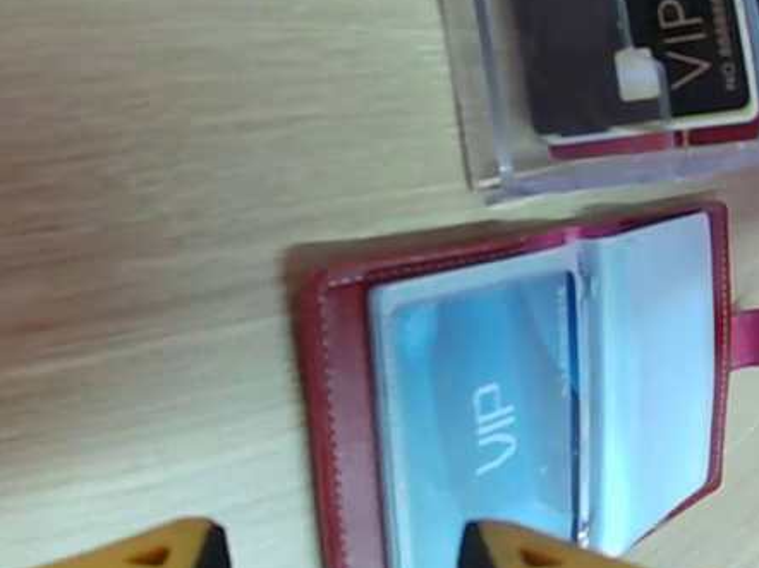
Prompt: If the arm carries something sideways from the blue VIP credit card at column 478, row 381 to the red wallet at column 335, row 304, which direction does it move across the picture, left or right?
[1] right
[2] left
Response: 2

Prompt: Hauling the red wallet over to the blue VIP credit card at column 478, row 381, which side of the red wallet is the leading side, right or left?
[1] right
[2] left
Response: 1

